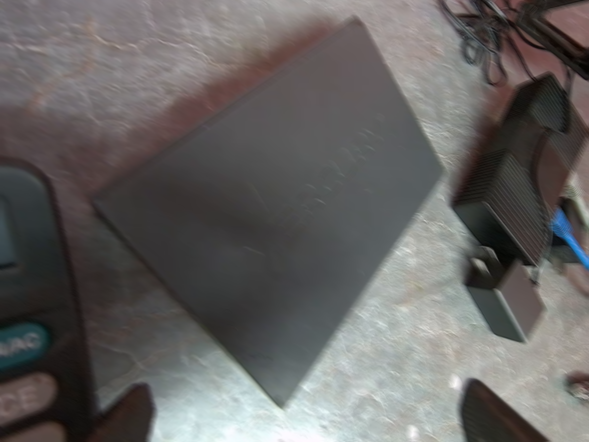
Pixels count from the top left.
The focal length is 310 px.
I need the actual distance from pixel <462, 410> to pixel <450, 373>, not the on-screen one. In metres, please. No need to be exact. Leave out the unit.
0.14
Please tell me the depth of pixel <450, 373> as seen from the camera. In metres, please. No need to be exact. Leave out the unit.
0.21
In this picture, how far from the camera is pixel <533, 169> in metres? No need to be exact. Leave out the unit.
0.24
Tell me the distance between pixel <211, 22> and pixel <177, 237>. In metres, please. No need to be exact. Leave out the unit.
0.11
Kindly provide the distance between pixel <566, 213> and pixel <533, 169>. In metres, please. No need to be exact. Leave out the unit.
0.08
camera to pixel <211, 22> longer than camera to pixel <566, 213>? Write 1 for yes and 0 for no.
0
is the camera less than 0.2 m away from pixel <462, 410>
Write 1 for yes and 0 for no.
1
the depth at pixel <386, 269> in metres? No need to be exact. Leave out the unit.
0.20
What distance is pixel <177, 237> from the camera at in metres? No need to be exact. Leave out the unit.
0.11
